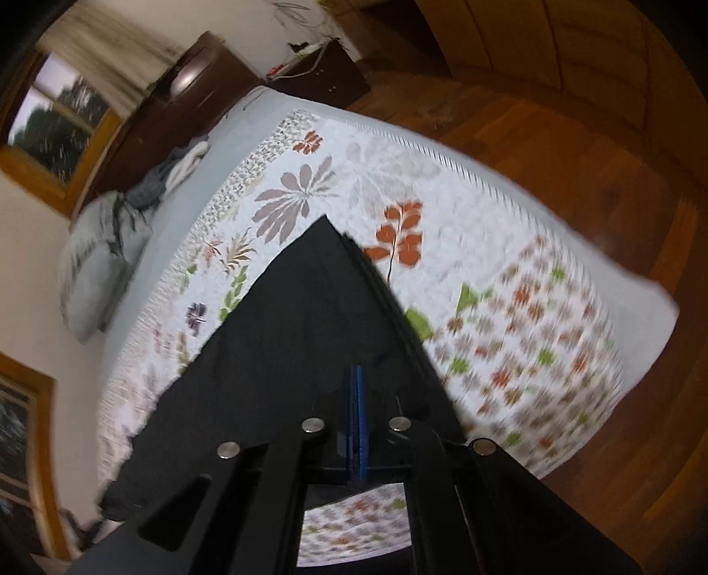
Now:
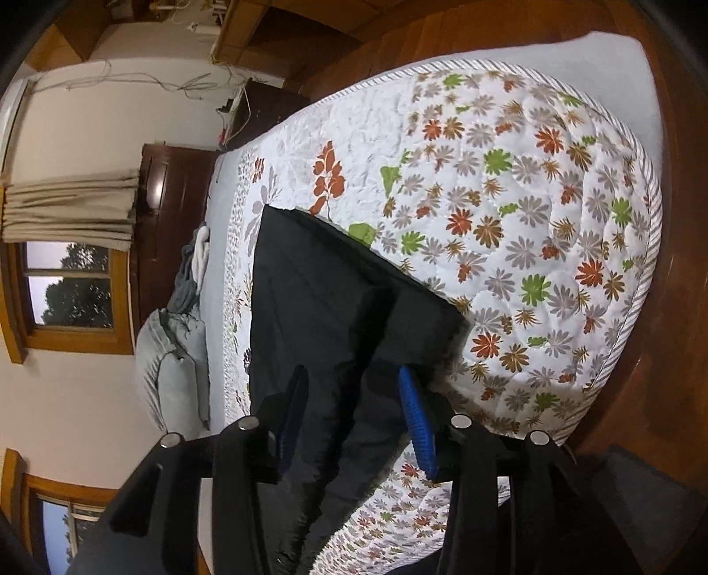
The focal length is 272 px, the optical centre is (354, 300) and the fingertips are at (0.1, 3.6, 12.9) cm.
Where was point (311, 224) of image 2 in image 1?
[369, 274]
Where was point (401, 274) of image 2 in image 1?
[437, 383]
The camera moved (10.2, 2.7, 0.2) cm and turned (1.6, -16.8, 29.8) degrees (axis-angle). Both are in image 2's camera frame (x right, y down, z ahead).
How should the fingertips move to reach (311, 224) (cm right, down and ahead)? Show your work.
Match in image 1: (369, 274)
Lens distortion: small
Without the rotation = (369, 274) rotated by (-1.6, 16.8, -29.8) degrees = (435, 255)
Disparity in x = 435 - 311 = 124 px
Pixels from centre = 435 - 354 = 81 px
Depth = (focal length * move right - pixels from centre * move ahead) / disparity = (272 * 10.2 - 81 * 0.2) / 124 = (2774.4 - 16.2) / 124 = 2758.2 / 124 = 22.2 cm
Right of the camera ~ -3.6 cm
Down from the camera ~ -6.5 cm
Offset = (right, down, depth) - fingertips = (-3.6, -6.5, 22.2) - (0.1, 3.6, 12.9) = (-3.7, -10.1, 9.3) cm
Between the fingers? no
